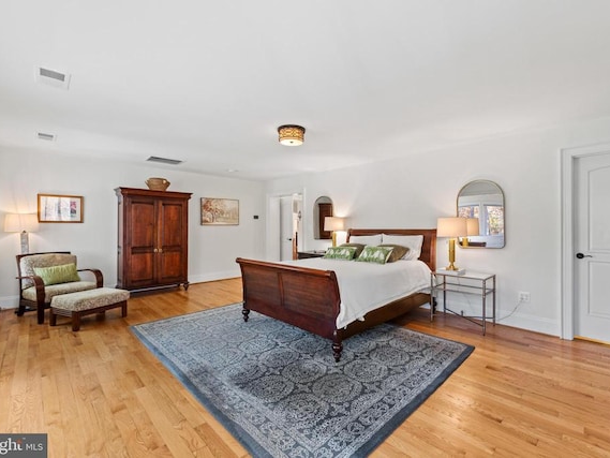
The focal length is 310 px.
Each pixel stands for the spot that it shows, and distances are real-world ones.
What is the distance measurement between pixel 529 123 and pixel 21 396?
504 centimetres

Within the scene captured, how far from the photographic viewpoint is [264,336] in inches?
134

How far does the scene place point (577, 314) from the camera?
3273 millimetres

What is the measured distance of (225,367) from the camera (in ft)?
8.83

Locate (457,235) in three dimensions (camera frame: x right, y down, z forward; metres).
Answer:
(1.85, 0.08, 3.71)

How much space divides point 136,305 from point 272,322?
233 cm

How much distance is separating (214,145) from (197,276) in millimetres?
3248

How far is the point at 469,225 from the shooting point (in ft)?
12.4

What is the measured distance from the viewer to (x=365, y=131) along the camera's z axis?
3.59 metres

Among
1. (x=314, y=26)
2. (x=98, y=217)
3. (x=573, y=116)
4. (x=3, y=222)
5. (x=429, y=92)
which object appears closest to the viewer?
(x=314, y=26)

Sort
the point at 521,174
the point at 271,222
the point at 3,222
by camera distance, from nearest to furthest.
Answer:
the point at 521,174, the point at 3,222, the point at 271,222

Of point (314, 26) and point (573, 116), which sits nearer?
point (314, 26)

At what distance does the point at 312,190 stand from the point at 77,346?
14.4 ft

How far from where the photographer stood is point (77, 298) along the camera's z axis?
12.1ft

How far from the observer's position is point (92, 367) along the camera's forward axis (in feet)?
8.82

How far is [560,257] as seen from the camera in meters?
3.29

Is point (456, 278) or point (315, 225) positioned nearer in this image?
point (456, 278)

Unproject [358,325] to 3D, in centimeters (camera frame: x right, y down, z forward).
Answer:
(53, 95, 306)

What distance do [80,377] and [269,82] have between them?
2.74m

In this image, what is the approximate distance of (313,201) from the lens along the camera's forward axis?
246 inches

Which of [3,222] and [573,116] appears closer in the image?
[573,116]

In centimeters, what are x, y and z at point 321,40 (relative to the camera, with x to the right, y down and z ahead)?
(10, -112, 185)

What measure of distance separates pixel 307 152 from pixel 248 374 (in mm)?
3186
